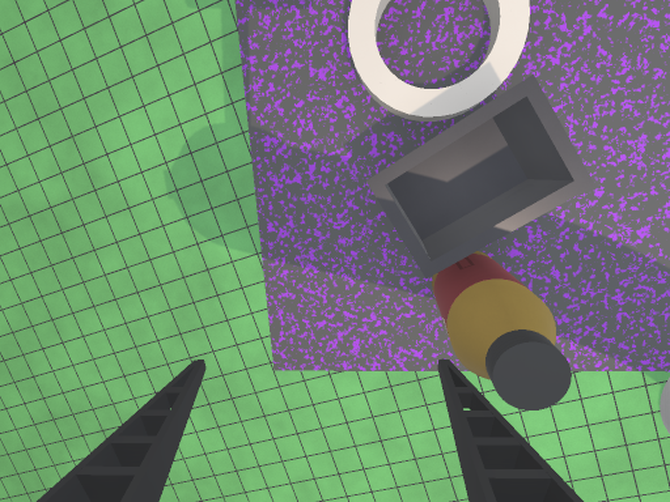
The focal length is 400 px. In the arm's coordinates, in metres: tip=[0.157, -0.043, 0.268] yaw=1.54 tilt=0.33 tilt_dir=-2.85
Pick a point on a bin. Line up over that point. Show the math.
Bin: at (482, 178)
Spot straight below the gripper: (360, 257)
Gap right in the image ≈ 0.086 m
Gap up in the image ≈ 0.059 m
Image right, in the arm's axes = (cos(yaw), sin(yaw)) = (cos(1.54), sin(1.54)) = (0.031, 1.000)
Image up, in the arm's axes = (-sin(yaw), cos(yaw)) = (-1.000, 0.031)
Move = gap right · image right + gap up · image up = 0.086 · (0.031, 1.000) + 0.059 · (-1.000, 0.031) = (-0.056, 0.088) m
New position = tip + move = (0.157, -0.043) + (-0.056, 0.088) = (0.101, 0.045) m
Distance to move = √((-0.056)² + 0.088²) = 0.104 m
Lined up before the move (within 0.02 m)? 0.104 ≥ 0.02, so no
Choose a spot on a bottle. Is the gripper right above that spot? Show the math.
Bottle: at (501, 332)
Spot straight below the gripper: (360, 257)
Gap right in the image ≈ 0.072 m
Gap up in the image ≈ -0.008 m
Image right, in the arm's axes = (cos(yaw), sin(yaw)) = (cos(1.54), sin(1.54)) = (0.031, 1.000)
Image up, in the arm's axes = (-sin(yaw), cos(yaw)) = (-1.000, 0.031)
Move = gap right · image right + gap up · image up = 0.072 · (0.031, 1.000) + (-0.008) · (-1.000, 0.031) = (0.010, 0.072) m
New position = tip + move = (0.157, -0.043) + (0.010, 0.072) = (0.167, 0.029) m
Distance to move = √(0.010² + 0.072²) = 0.073 m
Lined up (within 0.02 m)? 0.073 ≥ 0.02, so no
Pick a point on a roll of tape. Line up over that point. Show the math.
Roll of tape: at (442, 101)
Spot straight below the gripper: (360, 257)
Gap right in the image ≈ 0.055 m
Gap up in the image ≈ 0.108 m
Image right, in the arm's axes = (cos(yaw), sin(yaw)) = (cos(1.54), sin(1.54)) = (0.031, 1.000)
Image up, in the arm's axes = (-sin(yaw), cos(yaw)) = (-1.000, 0.031)
Move = gap right · image right + gap up · image up = 0.055 · (0.031, 1.000) + 0.108 · (-1.000, 0.031) = (-0.106, 0.058) m
New position = tip + move = (0.157, -0.043) + (-0.106, 0.058) = (0.051, 0.015) m
Distance to move = √((-0.106)² + 0.058²) = 0.121 m
Lined up before the move (within 0.02 m)? 0.121 ≥ 0.02, so no
